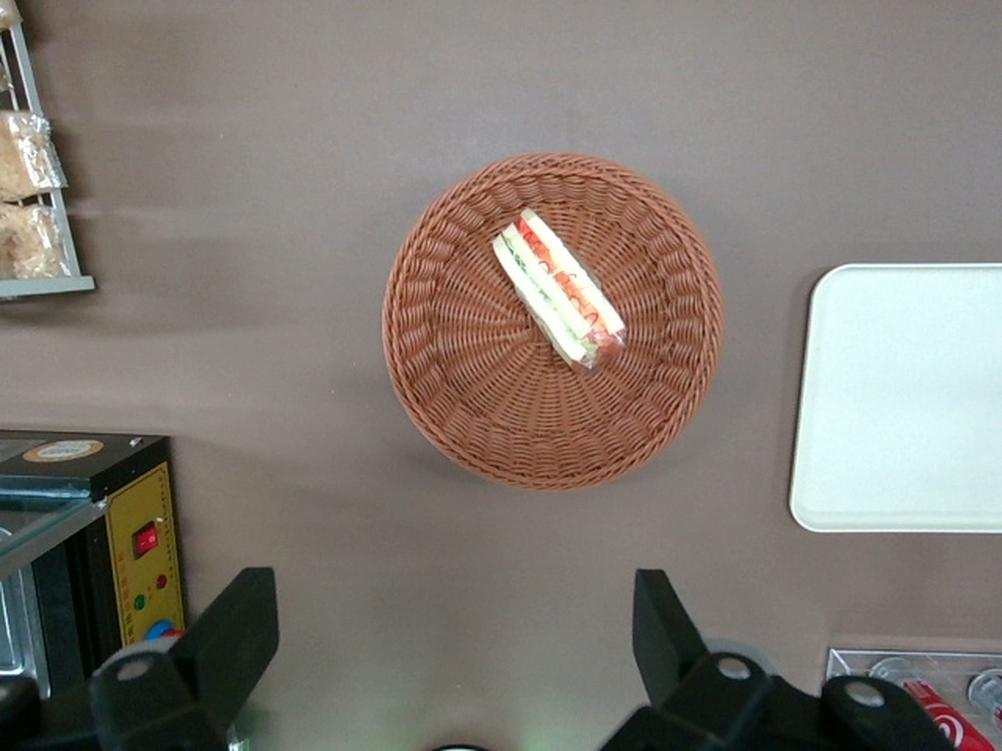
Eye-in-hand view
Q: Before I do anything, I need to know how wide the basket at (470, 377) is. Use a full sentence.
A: From the image, the width of the basket at (470, 377) is estimated at 0.292 meters.
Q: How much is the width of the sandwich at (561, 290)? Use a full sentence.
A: The breadth of the sandwich at (561, 290) is about 0.053 meters.
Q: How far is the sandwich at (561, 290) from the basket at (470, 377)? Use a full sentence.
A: The distance separating the sandwich at (561, 290) and the basket at (470, 377) is roughly 0.147 meters.
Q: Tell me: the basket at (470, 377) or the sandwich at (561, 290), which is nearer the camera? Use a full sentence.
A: Between the sandwich at (561, 290) and the basket at (470, 377), the nearer to the camera turns out to be the sandwich.
